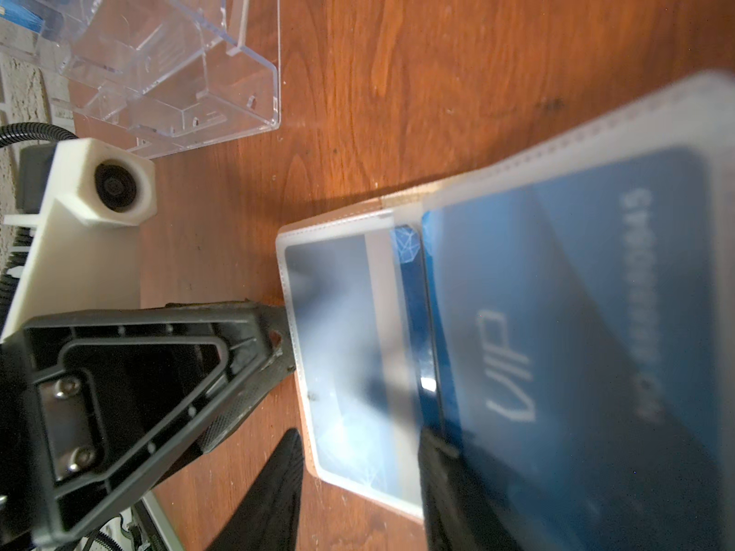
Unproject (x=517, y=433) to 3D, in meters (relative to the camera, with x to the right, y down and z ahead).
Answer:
(0.037, 0.036, 0.077)

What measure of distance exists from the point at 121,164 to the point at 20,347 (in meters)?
0.072

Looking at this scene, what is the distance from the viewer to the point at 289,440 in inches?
3.47

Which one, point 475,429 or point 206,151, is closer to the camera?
point 475,429

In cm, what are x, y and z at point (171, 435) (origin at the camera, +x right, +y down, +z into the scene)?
(-7.2, 5.5, 11.4)

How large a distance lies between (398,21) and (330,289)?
8.3cm

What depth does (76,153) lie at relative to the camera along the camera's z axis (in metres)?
0.117

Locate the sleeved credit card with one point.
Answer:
(573, 344)

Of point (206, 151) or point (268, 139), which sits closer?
point (268, 139)

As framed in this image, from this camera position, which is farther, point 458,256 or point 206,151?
point 206,151

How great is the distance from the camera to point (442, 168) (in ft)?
0.284

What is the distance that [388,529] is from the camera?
12.1 centimetres

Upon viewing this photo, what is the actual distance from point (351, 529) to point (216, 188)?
172mm

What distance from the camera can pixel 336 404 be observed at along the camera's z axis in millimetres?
120

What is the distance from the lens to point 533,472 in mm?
76

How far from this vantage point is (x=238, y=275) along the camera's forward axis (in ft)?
0.553

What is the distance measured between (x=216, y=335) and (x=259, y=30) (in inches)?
4.69

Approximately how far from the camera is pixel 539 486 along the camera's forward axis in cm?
7.6
